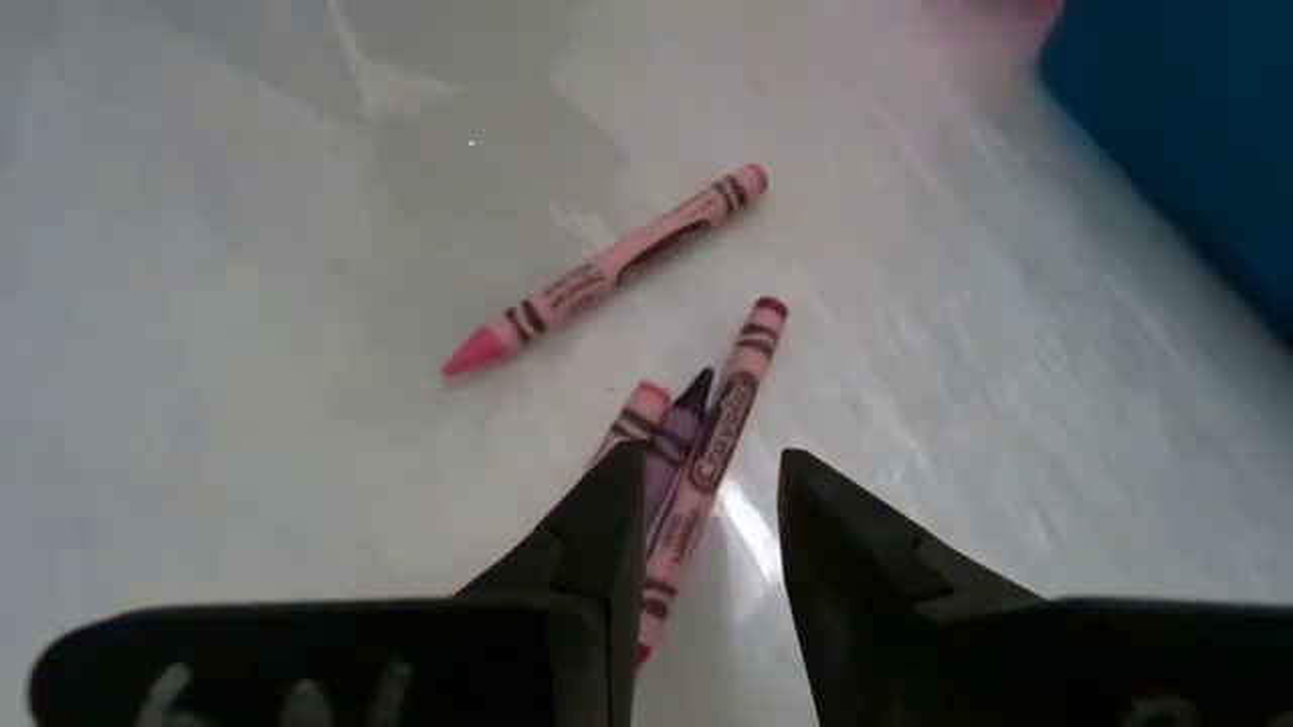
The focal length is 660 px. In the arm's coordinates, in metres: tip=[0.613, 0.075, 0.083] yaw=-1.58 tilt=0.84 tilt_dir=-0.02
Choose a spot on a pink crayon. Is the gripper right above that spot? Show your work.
Pink crayon: at (639, 417)
Where the gripper would land: (694, 536)
Offset right in the image ~ -0.012 m
Offset up in the image ~ 0.028 m
Image right, in the arm's axes = (cos(yaw), sin(yaw)) = (cos(-1.58), sin(-1.58)) = (-0.009, -1.000)
Image up, in the arm's axes = (-sin(yaw), cos(yaw)) = (1.000, -0.009)
Move = offset right * image right + offset up * image up = -0.012 * (-0.009, -1.000) + 0.028 * (1.000, -0.009) = (0.028, 0.012) m
New position = tip + move = (0.613, 0.075) + (0.028, 0.012) = (0.641, 0.087) m
Length of the move = sqrt(0.028**2 + 0.012**2) = 0.030 m
Lined up (within 0.02 m)? 0.030 >= 0.02, so no
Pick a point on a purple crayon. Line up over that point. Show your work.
Purple crayon: at (675, 435)
Where the gripper would land: (694, 536)
Offset right in the image ~ -0.004 m
Offset up in the image ~ 0.024 m
Image right, in the arm's axes = (cos(yaw), sin(yaw)) = (cos(-1.58), sin(-1.58)) = (-0.009, -1.000)
Image up, in the arm's axes = (-sin(yaw), cos(yaw)) = (1.000, -0.009)
Move = offset right * image right + offset up * image up = -0.004 * (-0.009, -1.000) + 0.024 * (1.000, -0.009) = (0.024, 0.004) m
New position = tip + move = (0.613, 0.075) + (0.024, 0.004) = (0.637, 0.079) m
Length of the move = sqrt(0.024**2 + 0.004**2) = 0.024 m
Already lined up (within 0.02 m)? 0.024 >= 0.02, so no
